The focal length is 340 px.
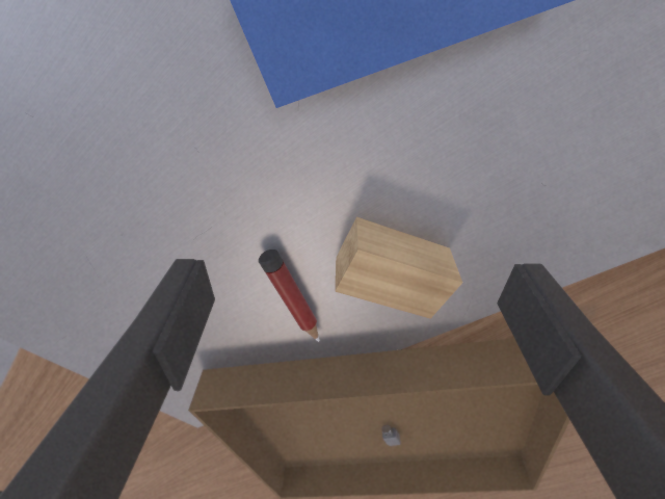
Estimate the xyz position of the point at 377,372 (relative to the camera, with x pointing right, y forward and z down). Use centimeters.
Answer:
(3.7, 27.4, 10.0)

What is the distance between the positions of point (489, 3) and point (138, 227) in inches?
8.33

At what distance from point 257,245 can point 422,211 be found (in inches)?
4.14

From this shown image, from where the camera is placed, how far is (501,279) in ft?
0.76

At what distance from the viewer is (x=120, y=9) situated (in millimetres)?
140

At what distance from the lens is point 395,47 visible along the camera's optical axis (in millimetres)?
124

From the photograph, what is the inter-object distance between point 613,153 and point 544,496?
578mm

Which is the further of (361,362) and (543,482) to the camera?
(543,482)

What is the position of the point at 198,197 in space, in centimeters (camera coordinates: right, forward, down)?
(-7.8, 19.6, -3.0)

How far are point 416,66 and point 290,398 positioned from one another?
247mm

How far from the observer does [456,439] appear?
0.39 meters

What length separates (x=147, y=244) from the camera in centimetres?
22.0

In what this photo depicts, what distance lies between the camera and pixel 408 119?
16.4 centimetres

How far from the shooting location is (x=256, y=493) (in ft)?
1.80

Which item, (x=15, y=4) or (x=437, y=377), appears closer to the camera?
(x=15, y=4)

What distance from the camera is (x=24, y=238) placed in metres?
0.22

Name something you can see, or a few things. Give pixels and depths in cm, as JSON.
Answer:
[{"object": "plug", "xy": [391, 436], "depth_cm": 36.6}, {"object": "block", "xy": [395, 269], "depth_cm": 18.6}, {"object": "tray", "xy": [350, 434], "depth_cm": 38.7}, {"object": "marker", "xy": [289, 291], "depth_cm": 22.5}]

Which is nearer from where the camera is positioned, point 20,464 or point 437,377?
point 437,377
